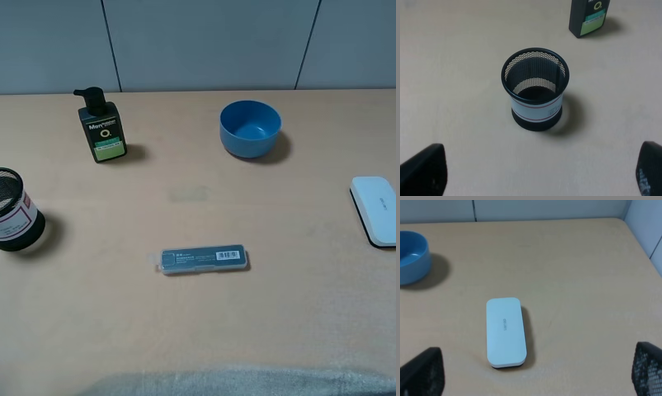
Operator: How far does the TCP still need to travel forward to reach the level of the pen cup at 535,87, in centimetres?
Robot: Ignoring sideways offset, the pen cup at 535,87 is ahead of the fingertips along the tool axis by 25.2 cm.
